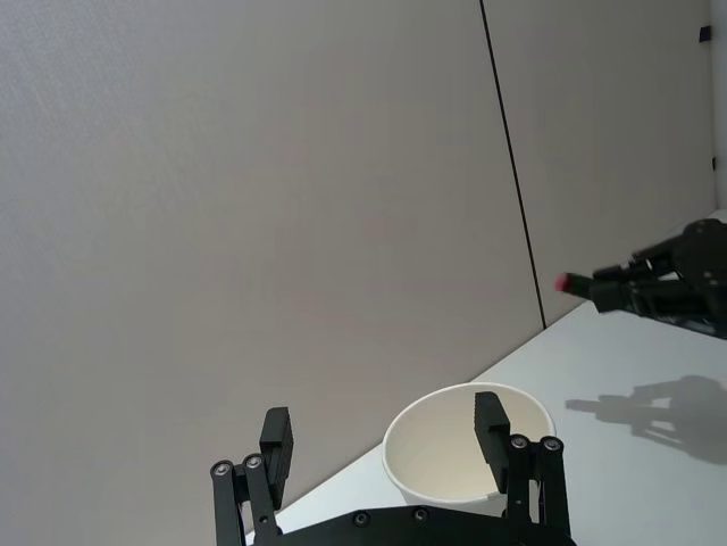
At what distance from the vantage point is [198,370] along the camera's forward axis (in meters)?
0.322

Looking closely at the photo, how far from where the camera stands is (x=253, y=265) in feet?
1.097

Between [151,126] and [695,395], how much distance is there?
0.461 metres

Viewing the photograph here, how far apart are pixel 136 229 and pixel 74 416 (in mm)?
127

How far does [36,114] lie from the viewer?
0.846ft

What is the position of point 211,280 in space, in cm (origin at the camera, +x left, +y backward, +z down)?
(11.0, -32.0, 1.0)

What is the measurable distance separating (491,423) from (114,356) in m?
0.250

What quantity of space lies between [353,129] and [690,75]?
1.780ft

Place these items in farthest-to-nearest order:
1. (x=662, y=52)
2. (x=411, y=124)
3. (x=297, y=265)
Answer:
(x=662, y=52)
(x=411, y=124)
(x=297, y=265)

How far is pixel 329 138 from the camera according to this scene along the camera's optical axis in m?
0.354

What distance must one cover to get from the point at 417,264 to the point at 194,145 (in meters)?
0.212

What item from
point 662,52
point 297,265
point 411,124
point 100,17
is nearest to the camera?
point 100,17

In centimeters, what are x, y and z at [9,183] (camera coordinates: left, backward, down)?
(20.5, -25.5, -4.7)

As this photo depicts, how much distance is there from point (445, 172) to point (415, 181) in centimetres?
3.7

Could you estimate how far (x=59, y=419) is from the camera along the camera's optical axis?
281 mm

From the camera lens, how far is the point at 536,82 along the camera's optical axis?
46.3 cm

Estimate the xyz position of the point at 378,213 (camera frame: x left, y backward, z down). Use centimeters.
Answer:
(-1.1, -38.4, -4.5)

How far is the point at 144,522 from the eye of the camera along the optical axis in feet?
1.031

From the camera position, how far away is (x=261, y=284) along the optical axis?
0.339 meters

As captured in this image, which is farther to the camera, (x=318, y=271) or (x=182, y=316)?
(x=318, y=271)

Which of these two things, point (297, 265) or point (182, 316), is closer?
point (182, 316)

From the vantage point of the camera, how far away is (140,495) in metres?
0.311
